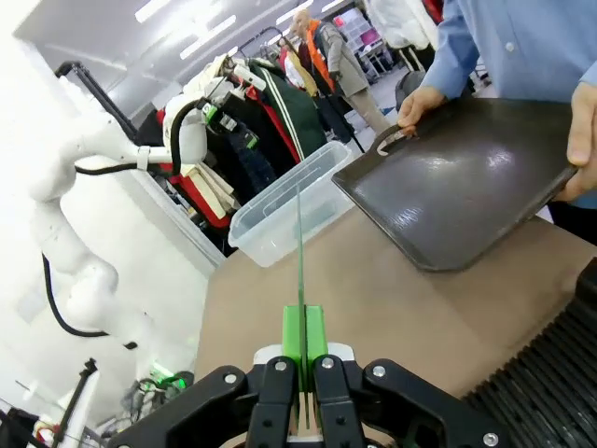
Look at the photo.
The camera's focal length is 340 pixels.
Distance between the tray at <466, 187> and the point at <227, 94> please
Measure in mm. Just the number.
Answer: 535
Is the point at <227, 94> or the tray at <466, 187> the nearer one?
Answer: tray at <466, 187>
For this image, determine the depth of the point at <332, 84>. Measure in mm. Just the number.
Answer: 3027
Work out how far the point at <435, 247> is from the point at <272, 424>. Measure in mm. Just the number.
Answer: 276
please estimate depth for the point at <518, 371>
Measure in mm. Just the number.
Answer: 230
In terms of distance to the camera, which is greater: the point at <435, 247> or the point at <175, 379>?
Answer: point at <175, 379>
The point at <272, 424> or the point at <538, 97>: which one is farther away from the camera?
Answer: point at <538, 97>
So how far is the point at <538, 97> from the point at <518, 371> in mm? Just the number.
Answer: 346
